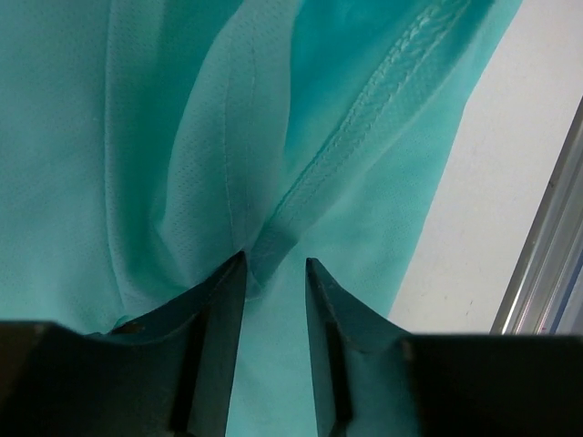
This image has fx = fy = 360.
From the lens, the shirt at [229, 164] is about 13.9 centimeters away.
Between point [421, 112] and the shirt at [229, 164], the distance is 9.8 centimeters.
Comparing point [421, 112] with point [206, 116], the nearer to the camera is point [206, 116].
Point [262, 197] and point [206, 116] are 3.9 centimeters apart.
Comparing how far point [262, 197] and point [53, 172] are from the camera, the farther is point [262, 197].
